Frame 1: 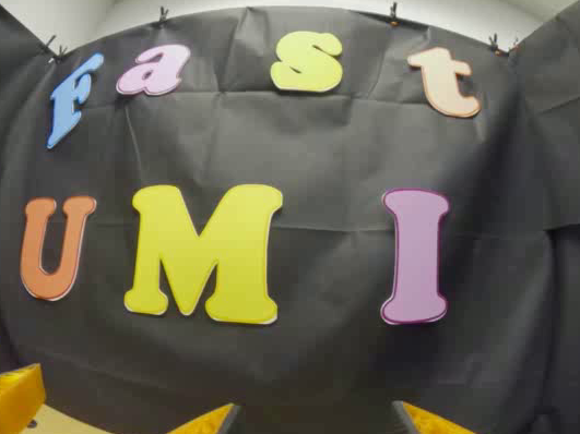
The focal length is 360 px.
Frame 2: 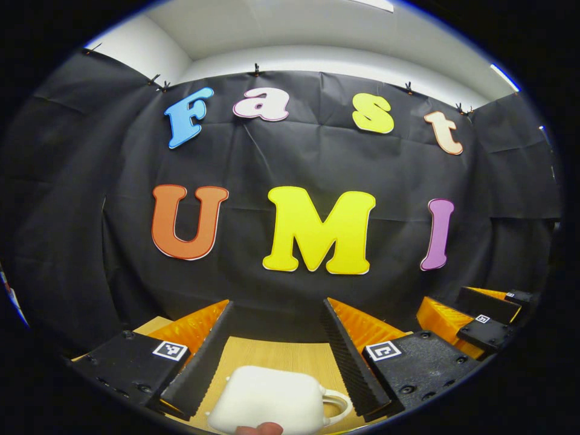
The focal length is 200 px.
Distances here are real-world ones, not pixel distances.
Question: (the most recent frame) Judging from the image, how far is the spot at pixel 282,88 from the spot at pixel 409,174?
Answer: They're about 63.6 cm apart.

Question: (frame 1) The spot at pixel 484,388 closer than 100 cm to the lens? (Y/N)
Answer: Y

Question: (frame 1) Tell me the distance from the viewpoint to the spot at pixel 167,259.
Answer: The spot at pixel 167,259 sits about 79.2 cm away.

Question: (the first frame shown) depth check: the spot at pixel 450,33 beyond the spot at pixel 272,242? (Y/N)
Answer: Y

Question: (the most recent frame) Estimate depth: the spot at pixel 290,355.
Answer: Looks like 48.2 cm.

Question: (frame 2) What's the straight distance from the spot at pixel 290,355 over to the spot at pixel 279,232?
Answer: Around 47.4 cm, point to point.

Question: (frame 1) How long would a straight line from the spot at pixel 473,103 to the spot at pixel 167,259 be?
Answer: 98.7 cm

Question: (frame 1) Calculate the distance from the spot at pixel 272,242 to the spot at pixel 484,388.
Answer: Somewhere around 67.3 cm.

